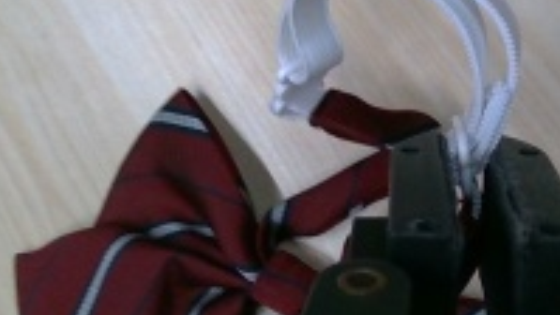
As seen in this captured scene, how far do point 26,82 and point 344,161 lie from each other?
0.110 m

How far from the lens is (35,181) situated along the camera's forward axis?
220 millimetres

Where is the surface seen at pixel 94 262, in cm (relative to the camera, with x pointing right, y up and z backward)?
(-5.4, -3.1, -19.7)

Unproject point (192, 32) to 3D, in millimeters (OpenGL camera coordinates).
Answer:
(-27, 40, -203)

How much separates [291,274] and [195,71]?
0.071 metres

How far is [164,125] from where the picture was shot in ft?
0.641

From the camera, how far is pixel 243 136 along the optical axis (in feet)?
0.650

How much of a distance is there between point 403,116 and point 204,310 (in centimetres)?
8.3

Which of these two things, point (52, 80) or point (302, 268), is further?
point (52, 80)

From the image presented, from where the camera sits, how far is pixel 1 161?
0.224 meters

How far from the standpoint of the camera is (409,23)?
18.2cm

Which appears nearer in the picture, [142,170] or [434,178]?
[434,178]

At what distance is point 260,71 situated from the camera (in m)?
0.196

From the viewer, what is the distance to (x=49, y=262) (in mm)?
207

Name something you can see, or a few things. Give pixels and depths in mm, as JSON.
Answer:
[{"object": "bow", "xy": [156, 254], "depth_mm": 190}]

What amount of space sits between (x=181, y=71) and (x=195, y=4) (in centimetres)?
2.2

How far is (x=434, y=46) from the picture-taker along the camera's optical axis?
179mm

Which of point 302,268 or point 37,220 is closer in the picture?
point 302,268
